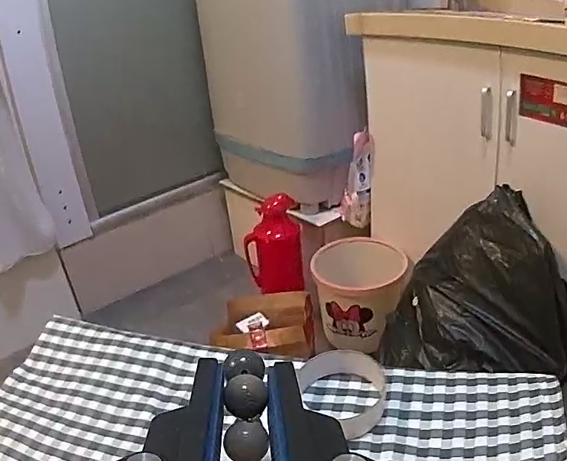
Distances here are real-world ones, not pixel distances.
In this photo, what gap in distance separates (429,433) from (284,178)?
962 mm

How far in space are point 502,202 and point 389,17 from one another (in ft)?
1.463

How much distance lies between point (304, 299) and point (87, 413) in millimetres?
627

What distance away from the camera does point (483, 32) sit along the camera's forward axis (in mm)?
757

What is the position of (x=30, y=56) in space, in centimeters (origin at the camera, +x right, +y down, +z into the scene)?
(-66.8, -47.9, 107.8)

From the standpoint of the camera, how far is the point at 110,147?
133.3 cm

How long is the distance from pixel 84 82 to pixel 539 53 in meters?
1.141

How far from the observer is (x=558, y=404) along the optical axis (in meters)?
0.348

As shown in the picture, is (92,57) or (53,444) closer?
(53,444)

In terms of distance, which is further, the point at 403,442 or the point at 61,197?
the point at 61,197

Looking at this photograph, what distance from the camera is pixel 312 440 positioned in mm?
86

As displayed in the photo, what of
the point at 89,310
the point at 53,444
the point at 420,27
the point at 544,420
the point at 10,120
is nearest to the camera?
the point at 544,420

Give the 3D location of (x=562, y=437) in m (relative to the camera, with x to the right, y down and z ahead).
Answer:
(0.235, 0.166, 0.314)

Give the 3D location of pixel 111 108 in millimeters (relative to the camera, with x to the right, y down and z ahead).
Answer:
(-500, -364, 1293)

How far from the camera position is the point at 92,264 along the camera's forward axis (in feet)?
4.572

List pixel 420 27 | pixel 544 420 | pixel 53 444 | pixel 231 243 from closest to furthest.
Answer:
pixel 544 420
pixel 53 444
pixel 420 27
pixel 231 243

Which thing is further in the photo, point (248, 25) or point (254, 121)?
point (254, 121)

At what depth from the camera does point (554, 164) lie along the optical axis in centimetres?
75.7

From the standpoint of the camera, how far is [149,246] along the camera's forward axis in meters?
1.504

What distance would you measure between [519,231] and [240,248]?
3.425 ft

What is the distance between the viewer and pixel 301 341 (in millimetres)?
909

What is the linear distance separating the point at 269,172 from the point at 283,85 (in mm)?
274

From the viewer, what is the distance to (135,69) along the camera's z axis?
1.298m
